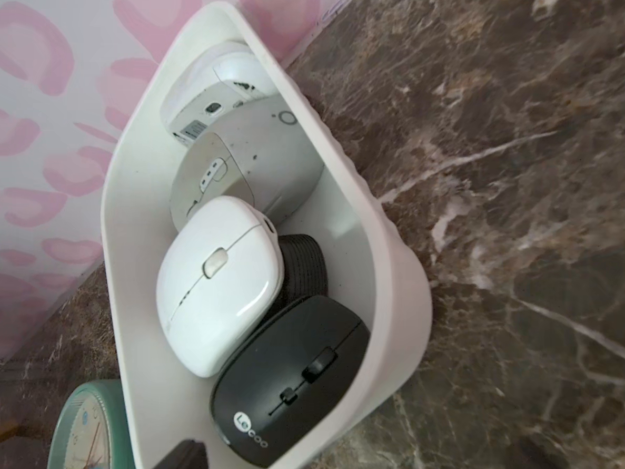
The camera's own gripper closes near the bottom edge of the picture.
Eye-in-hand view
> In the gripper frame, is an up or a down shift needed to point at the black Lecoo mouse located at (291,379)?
In the tool frame, pointing straight at the black Lecoo mouse located at (291,379) requires the gripper to move down.
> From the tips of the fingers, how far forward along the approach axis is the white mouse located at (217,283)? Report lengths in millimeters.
The white mouse located at (217,283) is 81 millimeters ahead.
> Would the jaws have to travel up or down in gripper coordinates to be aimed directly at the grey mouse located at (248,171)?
In the gripper's own frame, pointing straight at the grey mouse located at (248,171) requires the gripper to move up.
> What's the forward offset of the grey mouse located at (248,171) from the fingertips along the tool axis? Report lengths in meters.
Approx. 0.13 meters.
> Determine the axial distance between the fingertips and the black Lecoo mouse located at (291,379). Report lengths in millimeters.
57 millimeters along the approach axis.
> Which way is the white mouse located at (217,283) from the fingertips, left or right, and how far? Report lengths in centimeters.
For the white mouse located at (217,283): 6 centimeters to the left.
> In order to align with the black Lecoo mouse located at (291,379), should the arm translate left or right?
Left, judging by the image.
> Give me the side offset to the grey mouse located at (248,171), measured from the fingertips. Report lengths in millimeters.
It's 56 millimeters to the left.
